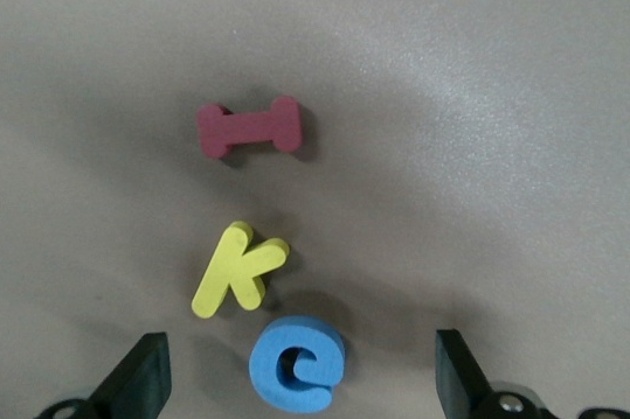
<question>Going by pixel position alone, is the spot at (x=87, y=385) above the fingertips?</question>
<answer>No.</answer>
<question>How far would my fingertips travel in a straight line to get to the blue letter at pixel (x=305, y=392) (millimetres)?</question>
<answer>The blue letter at pixel (x=305, y=392) lies roughly 22 mm from the fingertips.</answer>
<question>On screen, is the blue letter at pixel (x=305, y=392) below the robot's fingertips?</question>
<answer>Yes.</answer>
